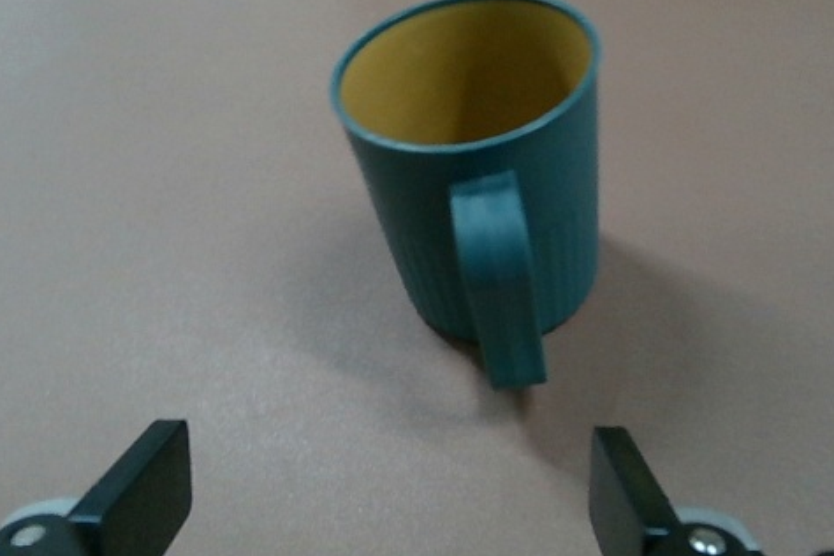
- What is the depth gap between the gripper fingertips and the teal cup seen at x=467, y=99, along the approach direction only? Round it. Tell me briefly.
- About 0.11 m, forward only.
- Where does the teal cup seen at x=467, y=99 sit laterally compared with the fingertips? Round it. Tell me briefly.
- Best guess: 0.02 m right.
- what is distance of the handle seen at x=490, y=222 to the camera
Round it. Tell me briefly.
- Estimated at 0.17 m.
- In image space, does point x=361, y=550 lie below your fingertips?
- Yes.
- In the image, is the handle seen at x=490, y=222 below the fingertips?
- No.
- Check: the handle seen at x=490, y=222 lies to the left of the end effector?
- no
